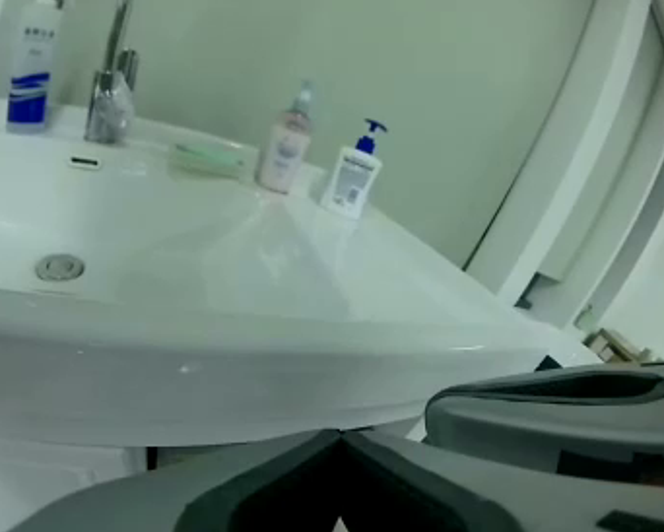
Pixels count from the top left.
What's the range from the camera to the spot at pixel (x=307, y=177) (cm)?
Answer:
56.3 centimeters
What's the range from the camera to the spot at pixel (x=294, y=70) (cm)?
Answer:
63.8 centimeters
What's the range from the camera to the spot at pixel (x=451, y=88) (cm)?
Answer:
79.8 centimeters
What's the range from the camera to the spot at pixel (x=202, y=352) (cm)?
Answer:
10.3 centimeters
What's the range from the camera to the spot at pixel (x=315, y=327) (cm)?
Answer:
13.9 centimeters
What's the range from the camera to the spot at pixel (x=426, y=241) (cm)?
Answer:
109.7 centimeters
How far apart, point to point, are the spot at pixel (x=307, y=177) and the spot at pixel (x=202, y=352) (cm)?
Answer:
50.4 centimeters
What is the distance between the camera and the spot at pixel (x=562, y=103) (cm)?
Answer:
92.8 centimeters
